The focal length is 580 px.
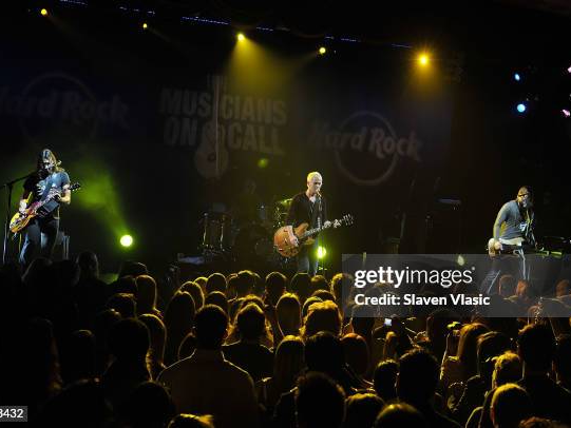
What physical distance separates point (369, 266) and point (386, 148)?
10.5 ft

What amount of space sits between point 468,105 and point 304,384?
14.4 m

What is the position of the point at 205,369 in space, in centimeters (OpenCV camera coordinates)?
(-44, 84, 316)

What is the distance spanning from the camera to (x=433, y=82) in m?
14.9

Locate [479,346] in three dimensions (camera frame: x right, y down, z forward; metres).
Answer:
(1.27, 0.86, 3.81)

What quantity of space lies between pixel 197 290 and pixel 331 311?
1.92 m

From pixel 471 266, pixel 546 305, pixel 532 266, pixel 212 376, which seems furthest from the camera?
pixel 471 266

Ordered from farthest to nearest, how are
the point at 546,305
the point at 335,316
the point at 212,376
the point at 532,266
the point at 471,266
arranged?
the point at 471,266
the point at 532,266
the point at 546,305
the point at 335,316
the point at 212,376

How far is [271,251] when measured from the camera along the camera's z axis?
12.6m

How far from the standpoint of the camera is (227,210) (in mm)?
13262

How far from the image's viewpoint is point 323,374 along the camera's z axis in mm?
2373

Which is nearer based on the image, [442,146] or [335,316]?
[335,316]

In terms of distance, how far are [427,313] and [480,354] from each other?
2.62 metres

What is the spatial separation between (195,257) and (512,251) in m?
6.53

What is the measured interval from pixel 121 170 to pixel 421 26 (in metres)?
7.53

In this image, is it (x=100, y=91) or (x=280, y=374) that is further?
(x=100, y=91)

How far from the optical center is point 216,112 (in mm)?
13871

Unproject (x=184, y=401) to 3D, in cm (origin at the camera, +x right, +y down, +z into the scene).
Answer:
(-54, 99, 309)

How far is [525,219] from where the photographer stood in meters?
11.8

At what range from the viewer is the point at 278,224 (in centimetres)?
1295

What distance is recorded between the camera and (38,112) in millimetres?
12798

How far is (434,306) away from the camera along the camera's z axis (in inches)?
277

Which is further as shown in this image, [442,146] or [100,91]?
[442,146]
